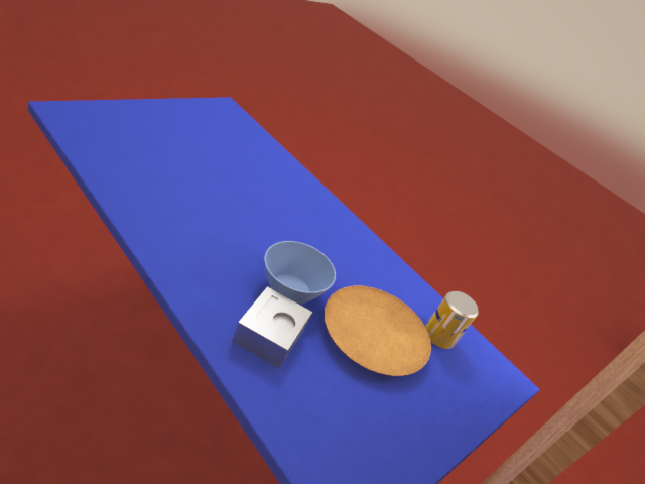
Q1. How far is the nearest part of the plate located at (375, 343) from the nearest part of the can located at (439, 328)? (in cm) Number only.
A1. 1

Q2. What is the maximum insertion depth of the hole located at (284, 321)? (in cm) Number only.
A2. 1

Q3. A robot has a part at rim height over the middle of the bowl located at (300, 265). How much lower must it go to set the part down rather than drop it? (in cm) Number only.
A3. 7

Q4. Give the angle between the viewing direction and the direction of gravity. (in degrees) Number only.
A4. 55

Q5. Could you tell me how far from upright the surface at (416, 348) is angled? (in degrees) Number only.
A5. 67

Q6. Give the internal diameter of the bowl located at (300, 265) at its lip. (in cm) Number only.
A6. 15

